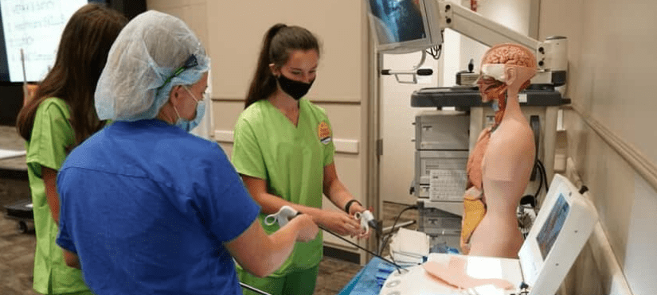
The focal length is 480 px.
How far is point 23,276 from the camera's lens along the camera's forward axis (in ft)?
9.88

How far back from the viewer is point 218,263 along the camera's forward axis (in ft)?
3.02

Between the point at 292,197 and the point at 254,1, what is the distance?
1939 mm

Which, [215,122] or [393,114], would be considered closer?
[215,122]

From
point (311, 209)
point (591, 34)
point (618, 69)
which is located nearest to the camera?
point (618, 69)

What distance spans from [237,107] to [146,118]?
2.48 meters

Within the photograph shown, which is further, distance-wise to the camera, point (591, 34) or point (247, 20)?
point (247, 20)

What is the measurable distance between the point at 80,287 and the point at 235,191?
0.68 m

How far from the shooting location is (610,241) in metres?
1.16

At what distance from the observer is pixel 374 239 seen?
10.1 feet

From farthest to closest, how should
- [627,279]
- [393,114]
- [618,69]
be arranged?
[393,114] → [618,69] → [627,279]

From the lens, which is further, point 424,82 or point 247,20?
point 424,82

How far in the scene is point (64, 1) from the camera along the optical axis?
454 cm

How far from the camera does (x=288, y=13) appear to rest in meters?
2.96

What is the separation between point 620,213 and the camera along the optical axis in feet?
3.51

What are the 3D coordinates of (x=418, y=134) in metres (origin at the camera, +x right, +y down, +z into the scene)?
(0.37, -0.05, 1.95)

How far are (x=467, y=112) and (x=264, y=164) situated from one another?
911mm

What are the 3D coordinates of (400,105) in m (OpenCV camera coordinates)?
(0.61, -0.36, 4.08)

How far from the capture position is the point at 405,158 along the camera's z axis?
4.19 metres

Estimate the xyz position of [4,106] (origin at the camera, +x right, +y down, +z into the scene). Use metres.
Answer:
(-4.17, -0.53, 6.11)

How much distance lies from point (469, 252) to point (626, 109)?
1.79 feet

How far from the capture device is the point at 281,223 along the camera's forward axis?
1.18 meters

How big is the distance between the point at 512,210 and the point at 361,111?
171 cm
